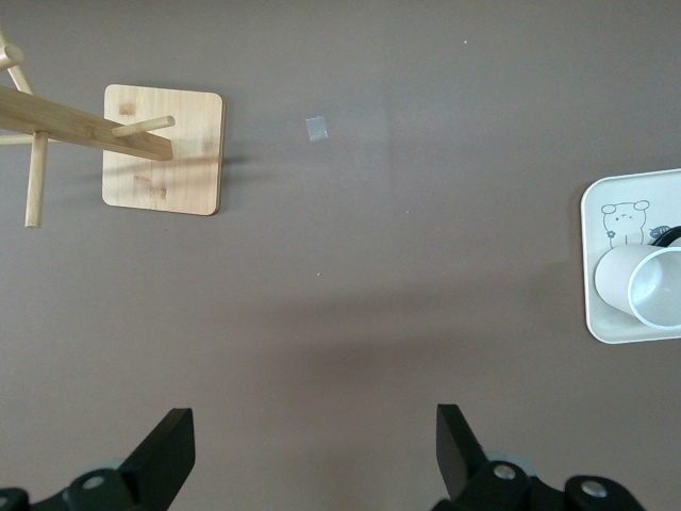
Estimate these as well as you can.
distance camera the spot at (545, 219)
about 537 mm
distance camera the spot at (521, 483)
about 100 mm
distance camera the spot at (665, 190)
about 521 mm
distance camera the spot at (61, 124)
about 351 mm
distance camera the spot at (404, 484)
about 594 mm
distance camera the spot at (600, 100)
about 514 mm
